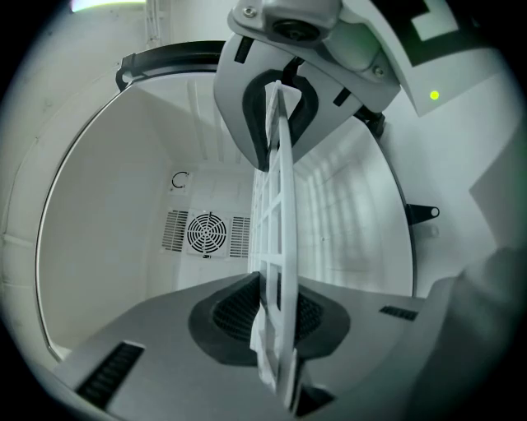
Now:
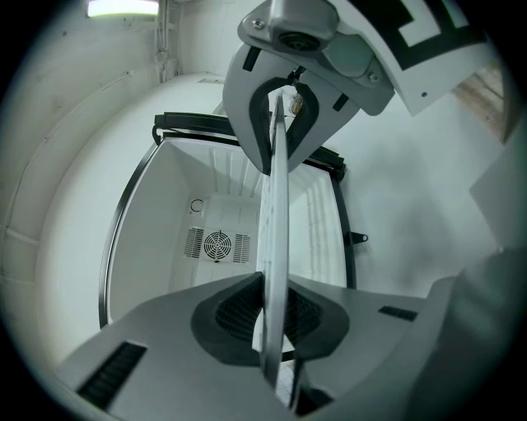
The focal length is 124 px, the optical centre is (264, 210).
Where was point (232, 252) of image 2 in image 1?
[228, 243]
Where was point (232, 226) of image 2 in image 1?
[228, 206]
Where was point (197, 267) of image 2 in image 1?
[179, 265]
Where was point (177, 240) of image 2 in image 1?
[153, 227]
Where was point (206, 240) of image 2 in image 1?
[190, 226]
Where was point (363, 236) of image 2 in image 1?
[432, 209]
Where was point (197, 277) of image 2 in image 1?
[179, 278]
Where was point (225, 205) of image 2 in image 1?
[218, 178]
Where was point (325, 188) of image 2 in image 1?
[364, 143]
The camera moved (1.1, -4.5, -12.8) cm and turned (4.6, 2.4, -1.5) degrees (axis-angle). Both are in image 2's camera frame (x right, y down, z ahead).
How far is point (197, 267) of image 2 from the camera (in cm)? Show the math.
In image 1: (179, 265)
Lens distortion: too large to triangulate
Depth by eye: about 33.4 cm
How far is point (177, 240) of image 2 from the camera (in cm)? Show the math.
In image 1: (153, 227)
Lens distortion: too large to triangulate
Depth by eye: about 34.1 cm
